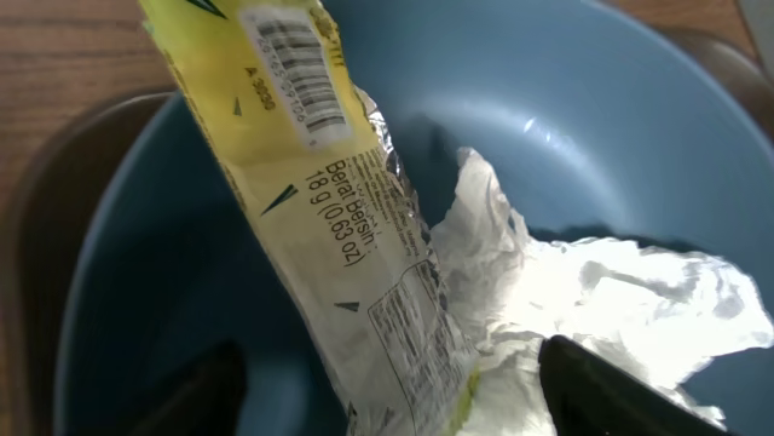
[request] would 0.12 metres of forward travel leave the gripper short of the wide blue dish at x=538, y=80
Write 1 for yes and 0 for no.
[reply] 0
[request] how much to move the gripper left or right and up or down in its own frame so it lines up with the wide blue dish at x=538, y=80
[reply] right by 0.050 metres and up by 0.056 metres
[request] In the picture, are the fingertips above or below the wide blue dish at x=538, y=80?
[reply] below
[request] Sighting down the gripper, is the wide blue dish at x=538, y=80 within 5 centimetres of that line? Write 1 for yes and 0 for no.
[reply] 0
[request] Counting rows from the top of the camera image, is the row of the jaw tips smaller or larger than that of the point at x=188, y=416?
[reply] smaller
